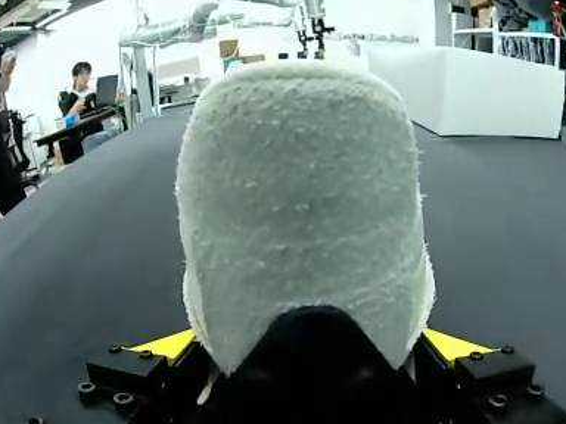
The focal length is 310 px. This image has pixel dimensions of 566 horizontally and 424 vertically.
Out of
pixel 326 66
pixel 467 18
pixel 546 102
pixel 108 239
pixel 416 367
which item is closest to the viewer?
pixel 326 66

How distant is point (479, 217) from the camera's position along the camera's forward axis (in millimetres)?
212

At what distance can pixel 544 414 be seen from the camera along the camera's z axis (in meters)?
0.040

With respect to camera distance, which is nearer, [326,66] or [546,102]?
[326,66]

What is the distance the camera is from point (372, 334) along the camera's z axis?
0.076 m

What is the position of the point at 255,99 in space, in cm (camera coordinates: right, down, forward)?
(-0.6, -2.5, 6.6)

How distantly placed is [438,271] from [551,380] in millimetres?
95

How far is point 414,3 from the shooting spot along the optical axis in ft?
12.324

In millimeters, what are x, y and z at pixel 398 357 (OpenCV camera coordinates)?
(34, 44, 82)

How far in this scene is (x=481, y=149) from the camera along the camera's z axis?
36.1 cm

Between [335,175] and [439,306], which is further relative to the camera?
[439,306]

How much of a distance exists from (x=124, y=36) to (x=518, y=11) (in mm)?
3778

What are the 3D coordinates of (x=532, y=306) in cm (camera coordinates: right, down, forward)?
(13.6, 5.2, 12.3)

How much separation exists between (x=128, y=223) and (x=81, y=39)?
562.2cm

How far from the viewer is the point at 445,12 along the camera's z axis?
3.678 metres

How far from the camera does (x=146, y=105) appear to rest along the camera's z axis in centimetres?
198.0

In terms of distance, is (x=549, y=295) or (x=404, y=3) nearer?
(x=549, y=295)

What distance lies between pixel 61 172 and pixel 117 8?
16.680 feet

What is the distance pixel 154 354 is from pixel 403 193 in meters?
0.084

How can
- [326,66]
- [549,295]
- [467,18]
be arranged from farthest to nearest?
1. [467,18]
2. [549,295]
3. [326,66]

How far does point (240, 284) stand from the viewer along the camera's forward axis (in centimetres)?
7.4

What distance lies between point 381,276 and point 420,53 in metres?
0.493

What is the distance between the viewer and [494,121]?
40.9cm
